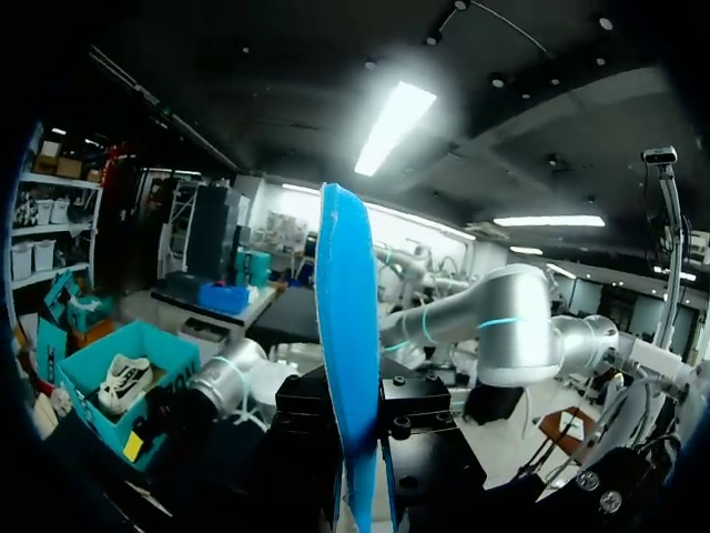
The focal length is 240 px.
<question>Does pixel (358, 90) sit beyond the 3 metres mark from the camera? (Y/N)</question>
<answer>N</answer>
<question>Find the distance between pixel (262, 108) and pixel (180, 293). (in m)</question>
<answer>2.984 metres</answer>
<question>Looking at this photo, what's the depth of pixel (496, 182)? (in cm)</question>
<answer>316.6 centimetres</answer>
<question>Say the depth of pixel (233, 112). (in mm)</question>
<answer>2769 millimetres</answer>
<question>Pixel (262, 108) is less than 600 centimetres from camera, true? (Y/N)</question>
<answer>Y</answer>
